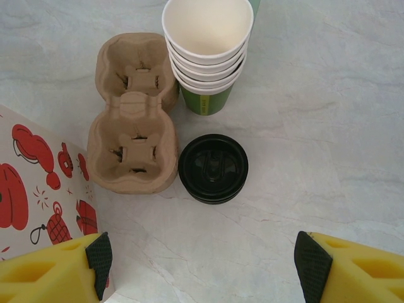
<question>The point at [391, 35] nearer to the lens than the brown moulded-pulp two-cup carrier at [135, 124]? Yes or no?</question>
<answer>No</answer>
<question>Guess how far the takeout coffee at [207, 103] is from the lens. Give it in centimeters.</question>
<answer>33.3 centimeters</answer>
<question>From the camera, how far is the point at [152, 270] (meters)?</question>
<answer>0.339 meters</answer>
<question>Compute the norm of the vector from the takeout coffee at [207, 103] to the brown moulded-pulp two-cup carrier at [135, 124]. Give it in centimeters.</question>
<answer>9.9 centimeters</answer>
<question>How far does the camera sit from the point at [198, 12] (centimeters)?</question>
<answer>25.8 centimeters</answer>
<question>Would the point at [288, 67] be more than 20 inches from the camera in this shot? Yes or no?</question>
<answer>No</answer>
